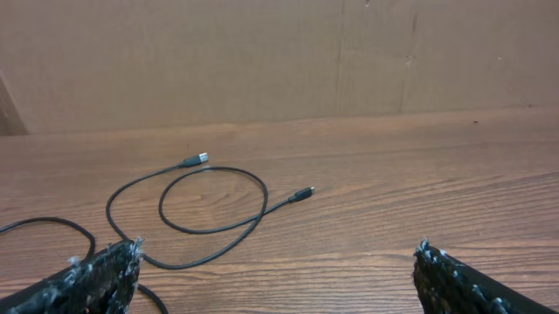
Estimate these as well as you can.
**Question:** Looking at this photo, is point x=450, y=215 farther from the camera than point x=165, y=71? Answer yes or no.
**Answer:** no

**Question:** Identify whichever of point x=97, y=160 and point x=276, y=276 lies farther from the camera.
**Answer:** point x=97, y=160

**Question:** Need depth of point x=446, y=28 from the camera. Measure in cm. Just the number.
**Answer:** 55.7

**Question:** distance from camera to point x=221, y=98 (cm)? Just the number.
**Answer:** 59.8

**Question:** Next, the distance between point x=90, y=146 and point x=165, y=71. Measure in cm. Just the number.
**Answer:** 20.8

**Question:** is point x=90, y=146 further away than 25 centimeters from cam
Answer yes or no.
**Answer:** yes

